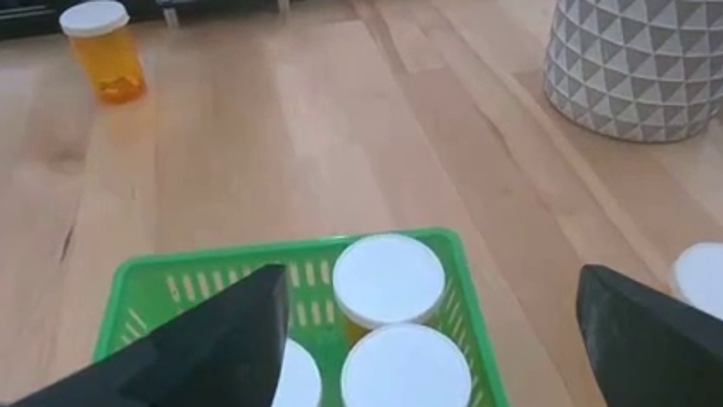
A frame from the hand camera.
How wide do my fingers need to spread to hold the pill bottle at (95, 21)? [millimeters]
41
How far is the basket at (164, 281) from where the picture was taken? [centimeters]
25.0
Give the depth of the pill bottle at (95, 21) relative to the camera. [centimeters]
39.5
